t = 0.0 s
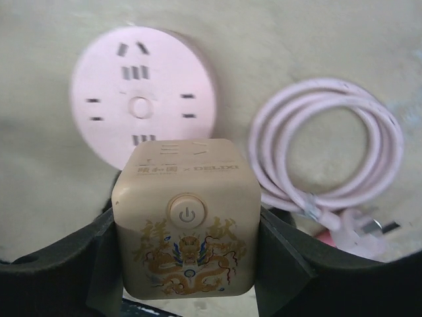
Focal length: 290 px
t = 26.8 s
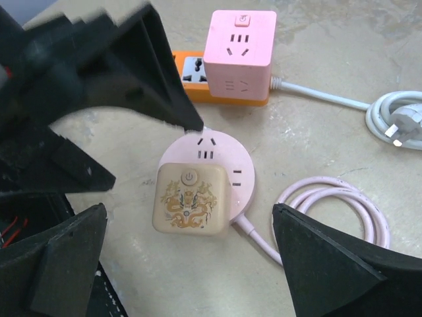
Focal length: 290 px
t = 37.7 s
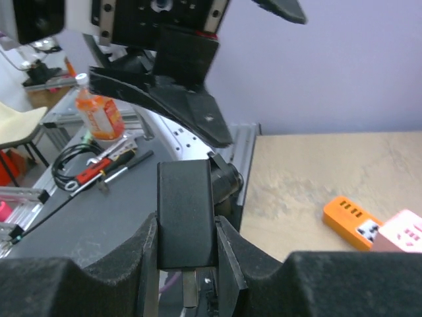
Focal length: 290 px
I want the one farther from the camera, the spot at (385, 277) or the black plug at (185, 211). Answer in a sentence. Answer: Measured from the camera, the farther of the spot at (385, 277) and the black plug at (185, 211) is the black plug at (185, 211).
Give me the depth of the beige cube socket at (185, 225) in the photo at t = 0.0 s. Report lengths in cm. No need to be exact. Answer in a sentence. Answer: From where the picture was taken, the beige cube socket at (185, 225) in the photo at t = 0.0 s is about 10 cm away.
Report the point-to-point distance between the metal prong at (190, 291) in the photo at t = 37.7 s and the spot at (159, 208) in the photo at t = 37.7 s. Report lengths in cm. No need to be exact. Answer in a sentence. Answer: The metal prong at (190, 291) in the photo at t = 37.7 s and the spot at (159, 208) in the photo at t = 37.7 s sit about 4 cm from each other.
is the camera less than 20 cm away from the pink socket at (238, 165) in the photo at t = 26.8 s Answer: No
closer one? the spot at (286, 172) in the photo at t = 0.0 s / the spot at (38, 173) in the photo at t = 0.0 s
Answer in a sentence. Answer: For the spot at (286, 172) in the photo at t = 0.0 s versus the spot at (38, 173) in the photo at t = 0.0 s, closer to the camera is the spot at (286, 172) in the photo at t = 0.0 s.
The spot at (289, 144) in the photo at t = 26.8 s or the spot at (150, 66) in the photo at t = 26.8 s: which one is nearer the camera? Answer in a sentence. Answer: When the spot at (289, 144) in the photo at t = 26.8 s and the spot at (150, 66) in the photo at t = 26.8 s are compared by distance to the camera, the closer is the spot at (150, 66) in the photo at t = 26.8 s.
